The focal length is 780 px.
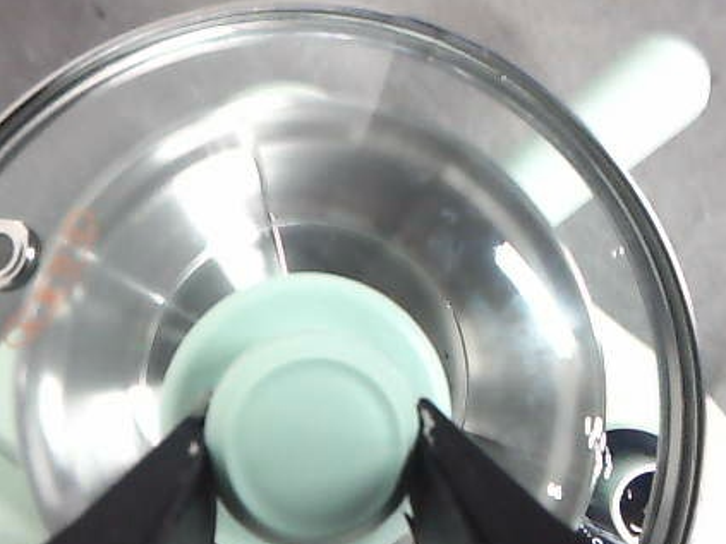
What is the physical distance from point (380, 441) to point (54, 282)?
0.08m

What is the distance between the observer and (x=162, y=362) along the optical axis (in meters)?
0.17

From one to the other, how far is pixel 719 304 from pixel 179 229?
0.977ft

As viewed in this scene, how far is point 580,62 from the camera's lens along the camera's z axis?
0.38 meters

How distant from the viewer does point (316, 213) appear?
168 mm

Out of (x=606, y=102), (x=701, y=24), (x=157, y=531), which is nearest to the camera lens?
(x=157, y=531)

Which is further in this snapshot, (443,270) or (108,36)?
(108,36)

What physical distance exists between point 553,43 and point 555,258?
0.25m

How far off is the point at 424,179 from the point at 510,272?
2.7 cm

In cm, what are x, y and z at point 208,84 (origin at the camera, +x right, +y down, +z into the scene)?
(-3.1, -3.8, 15.4)

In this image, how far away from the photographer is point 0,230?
0.14 metres

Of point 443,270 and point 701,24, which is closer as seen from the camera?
point 443,270

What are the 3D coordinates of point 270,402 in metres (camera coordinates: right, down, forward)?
(-0.012, 0.017, 0.103)

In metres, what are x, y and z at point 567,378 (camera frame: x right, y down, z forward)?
(0.043, 0.022, 0.169)

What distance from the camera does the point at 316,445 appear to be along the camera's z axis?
10.3 cm

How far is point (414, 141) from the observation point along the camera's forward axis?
162 millimetres

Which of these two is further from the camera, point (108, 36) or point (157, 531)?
point (108, 36)

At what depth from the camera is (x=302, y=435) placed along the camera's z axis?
0.10 meters

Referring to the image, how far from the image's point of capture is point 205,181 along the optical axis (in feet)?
0.52

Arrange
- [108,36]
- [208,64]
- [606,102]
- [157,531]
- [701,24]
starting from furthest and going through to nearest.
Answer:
[701,24]
[108,36]
[606,102]
[208,64]
[157,531]

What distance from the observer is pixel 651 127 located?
0.26 m

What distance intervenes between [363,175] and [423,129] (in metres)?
0.02
